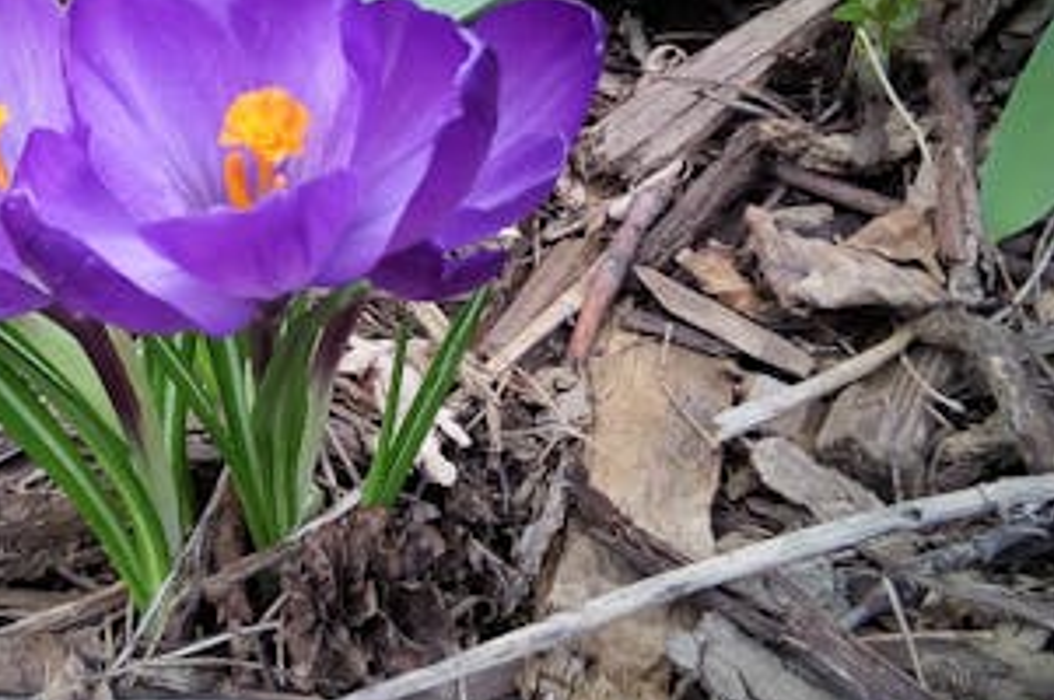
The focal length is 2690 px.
Seen from the camera, which is farther off, the bark piece at (x=705, y=85) or the purple crocus flower at (x=257, y=120)?
Answer: the bark piece
please estimate depth for the crocus flower cluster at (x=92, y=106)
(Unit: inches)
Answer: 13.1 inches
